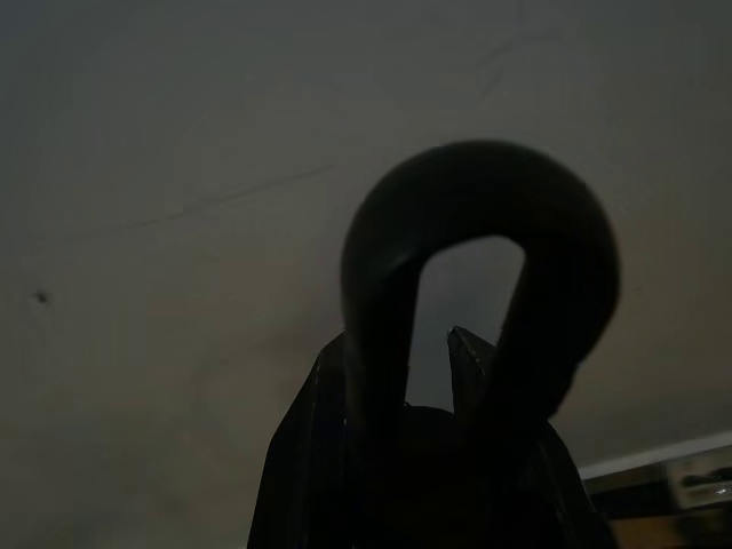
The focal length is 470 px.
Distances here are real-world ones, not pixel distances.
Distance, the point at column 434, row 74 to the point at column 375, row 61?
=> Close to 1.1 in.
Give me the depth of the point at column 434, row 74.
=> About 8.3 in from the camera.
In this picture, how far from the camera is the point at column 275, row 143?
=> 9.1 in from the camera.
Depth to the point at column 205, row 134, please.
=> Roughly 8.8 in from the viewpoint.
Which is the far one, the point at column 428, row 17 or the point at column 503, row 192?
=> Probably the point at column 428, row 17.
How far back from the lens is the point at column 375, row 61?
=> 8.0 in, roughly.
